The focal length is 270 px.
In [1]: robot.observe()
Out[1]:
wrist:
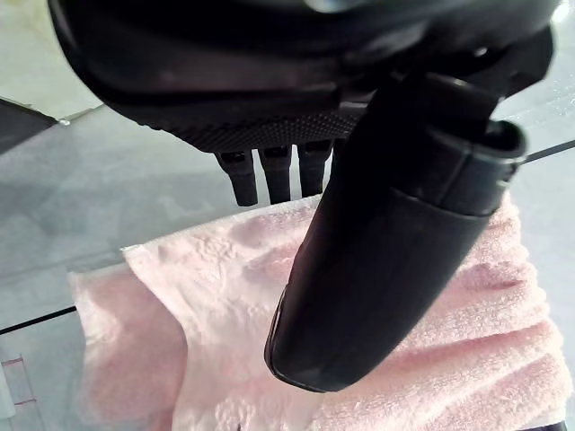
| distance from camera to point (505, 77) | 46 mm. |
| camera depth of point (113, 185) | 308 mm. |
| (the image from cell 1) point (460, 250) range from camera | 51 mm. |
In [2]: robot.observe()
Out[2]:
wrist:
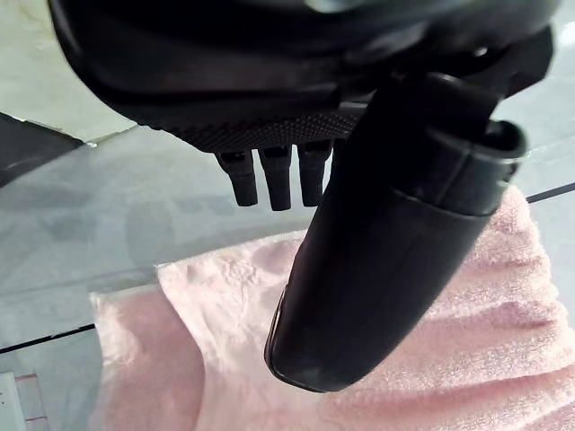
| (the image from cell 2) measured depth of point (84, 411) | 322 mm. |
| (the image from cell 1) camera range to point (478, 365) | 176 mm. |
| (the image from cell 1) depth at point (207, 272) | 232 mm. |
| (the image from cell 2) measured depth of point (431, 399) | 177 mm. |
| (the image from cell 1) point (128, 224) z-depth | 305 mm. |
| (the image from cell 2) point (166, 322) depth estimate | 251 mm. |
